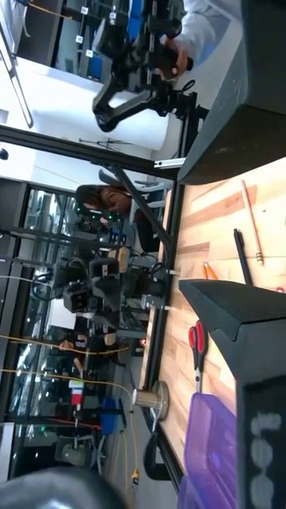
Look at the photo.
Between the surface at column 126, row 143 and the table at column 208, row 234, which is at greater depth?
the surface at column 126, row 143
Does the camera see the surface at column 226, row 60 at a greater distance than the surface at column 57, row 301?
yes
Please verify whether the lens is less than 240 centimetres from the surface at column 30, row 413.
no
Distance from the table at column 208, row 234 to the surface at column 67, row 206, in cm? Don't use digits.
four hundred eleven centimetres
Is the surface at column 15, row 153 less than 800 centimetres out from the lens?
yes
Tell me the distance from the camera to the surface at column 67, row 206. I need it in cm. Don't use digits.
four hundred thirty-seven centimetres
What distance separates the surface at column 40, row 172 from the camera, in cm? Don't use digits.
four hundred twenty centimetres
